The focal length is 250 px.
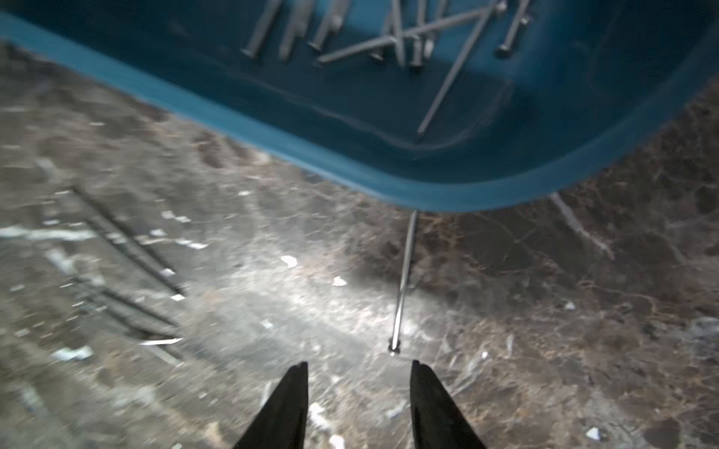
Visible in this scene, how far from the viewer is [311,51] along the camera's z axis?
11.1 cm

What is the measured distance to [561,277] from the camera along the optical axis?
117 millimetres

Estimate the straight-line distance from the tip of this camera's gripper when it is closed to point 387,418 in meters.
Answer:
0.076

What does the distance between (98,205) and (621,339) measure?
28.6 centimetres

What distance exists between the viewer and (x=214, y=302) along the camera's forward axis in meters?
0.150

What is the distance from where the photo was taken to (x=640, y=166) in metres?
0.103

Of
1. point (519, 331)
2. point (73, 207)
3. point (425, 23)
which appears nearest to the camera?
point (425, 23)

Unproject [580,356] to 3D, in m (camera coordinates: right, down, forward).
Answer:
(0.110, 0.058, 0.123)

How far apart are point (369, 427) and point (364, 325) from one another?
63 millimetres

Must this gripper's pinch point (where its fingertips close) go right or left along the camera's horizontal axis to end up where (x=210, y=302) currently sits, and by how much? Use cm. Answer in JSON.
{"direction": "left", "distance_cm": 8.8}

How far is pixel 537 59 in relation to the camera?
97 millimetres

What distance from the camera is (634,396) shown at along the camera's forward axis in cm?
12.2

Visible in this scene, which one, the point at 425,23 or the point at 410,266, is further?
the point at 410,266

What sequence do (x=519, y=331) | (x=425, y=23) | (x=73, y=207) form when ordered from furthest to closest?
(x=73, y=207) → (x=519, y=331) → (x=425, y=23)

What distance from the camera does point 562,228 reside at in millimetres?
113

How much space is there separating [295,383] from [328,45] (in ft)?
0.410

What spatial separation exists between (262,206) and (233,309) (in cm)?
6.2

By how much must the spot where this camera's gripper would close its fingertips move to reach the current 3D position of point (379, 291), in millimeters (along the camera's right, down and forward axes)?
(12, -20, 37)

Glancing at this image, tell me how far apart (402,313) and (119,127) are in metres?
0.180

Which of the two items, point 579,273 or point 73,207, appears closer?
point 579,273

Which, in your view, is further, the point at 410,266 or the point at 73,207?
the point at 73,207

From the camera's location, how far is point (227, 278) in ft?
0.477

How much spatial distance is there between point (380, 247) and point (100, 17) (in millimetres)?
168

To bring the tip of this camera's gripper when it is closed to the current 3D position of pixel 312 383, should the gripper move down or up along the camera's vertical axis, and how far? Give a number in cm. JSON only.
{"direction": "down", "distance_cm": 3.5}

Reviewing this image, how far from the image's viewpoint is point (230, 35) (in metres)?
0.116

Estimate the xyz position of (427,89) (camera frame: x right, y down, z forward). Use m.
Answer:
(0.030, -0.056, 0.107)

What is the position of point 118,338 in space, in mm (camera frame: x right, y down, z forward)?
(-159, 68, 168)
